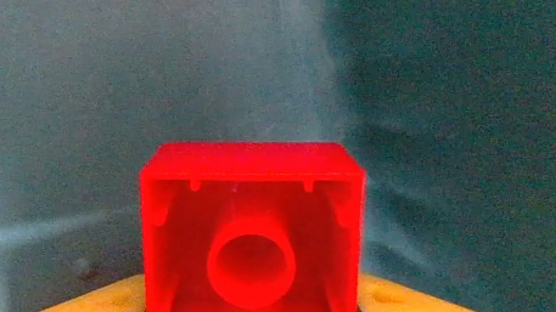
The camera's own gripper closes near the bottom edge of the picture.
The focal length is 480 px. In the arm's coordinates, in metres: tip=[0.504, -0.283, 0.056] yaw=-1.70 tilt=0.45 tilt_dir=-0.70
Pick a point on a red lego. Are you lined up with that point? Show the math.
Red lego: at (251, 251)
Going straight down, the gripper lands at: (249, 297)
Offset right in the image ~ -0.004 m
Offset up in the image ~ 0.016 m
Image right, in the arm's axes = (cos(yaw), sin(yaw)) = (cos(-1.70), sin(-1.70)) = (-0.129, -0.992)
Image up, in the arm's axes = (-sin(yaw), cos(yaw)) = (0.992, -0.129)
Move = offset right * image right + offset up * image up = -0.004 * (-0.129, -0.992) + 0.016 * (0.992, -0.129) = (0.016, 0.002) m
New position = tip + move = (0.504, -0.283) + (0.016, 0.002) = (0.520, -0.281) m
Distance to move = sqrt(0.016**2 + 0.002**2) = 0.016 m
Lined up (within 0.02 m)? 0.016 < 0.02, so yes
